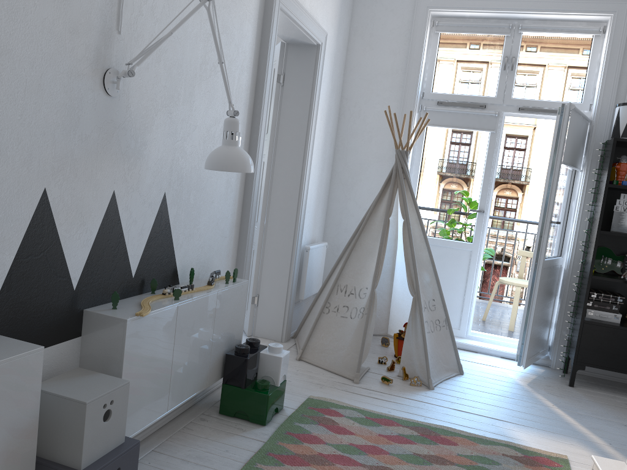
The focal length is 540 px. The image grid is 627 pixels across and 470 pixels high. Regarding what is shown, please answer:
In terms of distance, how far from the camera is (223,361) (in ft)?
8.48

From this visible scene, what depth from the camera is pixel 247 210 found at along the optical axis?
2.94 meters

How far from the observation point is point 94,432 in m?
1.59

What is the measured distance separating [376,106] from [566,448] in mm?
2773

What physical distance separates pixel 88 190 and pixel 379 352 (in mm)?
2626

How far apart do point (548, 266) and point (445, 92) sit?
1.58m

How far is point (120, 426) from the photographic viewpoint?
1717 mm

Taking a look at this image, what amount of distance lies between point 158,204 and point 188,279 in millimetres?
465

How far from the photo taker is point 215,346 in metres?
2.47

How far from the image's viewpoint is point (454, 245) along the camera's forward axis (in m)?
4.35

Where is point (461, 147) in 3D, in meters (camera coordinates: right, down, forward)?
(1.18, -0.73, 4.30)

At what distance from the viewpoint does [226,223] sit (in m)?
2.79

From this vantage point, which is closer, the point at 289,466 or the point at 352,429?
the point at 289,466

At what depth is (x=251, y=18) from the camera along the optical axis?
2716 mm

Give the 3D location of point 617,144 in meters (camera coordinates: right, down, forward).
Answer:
(2.06, -0.64, 3.68)

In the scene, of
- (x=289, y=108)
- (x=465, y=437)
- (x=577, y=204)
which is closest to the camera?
(x=465, y=437)

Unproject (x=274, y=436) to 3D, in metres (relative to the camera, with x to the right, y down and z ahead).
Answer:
(-0.18, 0.88, 2.42)

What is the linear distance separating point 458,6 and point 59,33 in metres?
3.31

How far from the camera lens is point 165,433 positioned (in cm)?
234

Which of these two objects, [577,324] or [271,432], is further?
[577,324]

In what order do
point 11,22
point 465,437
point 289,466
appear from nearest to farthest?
point 11,22 < point 289,466 < point 465,437

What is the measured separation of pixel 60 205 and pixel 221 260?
1.18 meters

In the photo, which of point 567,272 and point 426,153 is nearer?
point 567,272
